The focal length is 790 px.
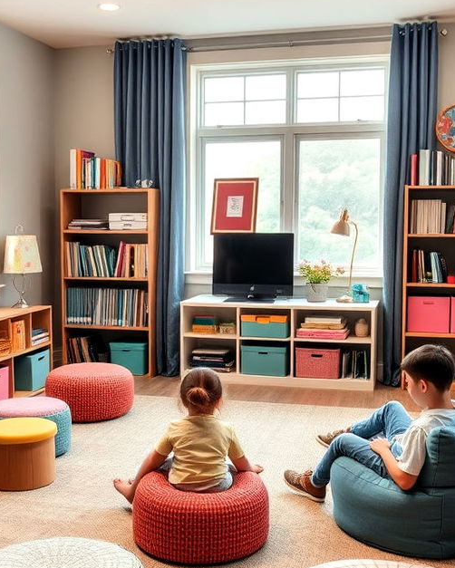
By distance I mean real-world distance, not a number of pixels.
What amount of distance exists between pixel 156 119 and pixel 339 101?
146 cm

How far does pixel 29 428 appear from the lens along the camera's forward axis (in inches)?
143

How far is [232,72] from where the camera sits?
6.53 meters

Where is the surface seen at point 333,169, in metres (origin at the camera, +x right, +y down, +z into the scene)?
(0.85, -0.90, 6.37)

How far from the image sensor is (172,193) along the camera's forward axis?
6.39 meters

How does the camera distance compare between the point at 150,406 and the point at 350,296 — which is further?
the point at 350,296

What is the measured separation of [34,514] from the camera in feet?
10.8

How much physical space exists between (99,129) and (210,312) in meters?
1.80

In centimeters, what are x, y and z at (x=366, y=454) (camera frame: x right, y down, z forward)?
(53, 65, 302)

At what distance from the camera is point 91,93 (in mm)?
6691

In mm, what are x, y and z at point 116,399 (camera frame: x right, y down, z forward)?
(-683, 714, 4830)

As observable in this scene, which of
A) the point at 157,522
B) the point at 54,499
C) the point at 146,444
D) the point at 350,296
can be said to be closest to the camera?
the point at 157,522

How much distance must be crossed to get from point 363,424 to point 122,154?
3.75 meters

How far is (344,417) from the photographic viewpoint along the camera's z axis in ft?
16.4

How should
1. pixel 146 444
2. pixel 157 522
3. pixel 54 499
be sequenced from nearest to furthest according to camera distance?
pixel 157 522, pixel 54 499, pixel 146 444

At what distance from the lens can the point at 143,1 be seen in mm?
5406

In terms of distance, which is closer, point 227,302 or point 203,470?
point 203,470

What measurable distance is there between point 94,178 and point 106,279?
0.81m

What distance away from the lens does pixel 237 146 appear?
6555mm

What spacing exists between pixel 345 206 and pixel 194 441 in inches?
150

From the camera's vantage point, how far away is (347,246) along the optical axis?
6.37 m

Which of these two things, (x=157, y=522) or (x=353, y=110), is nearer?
(x=157, y=522)

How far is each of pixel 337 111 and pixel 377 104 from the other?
1.02 feet
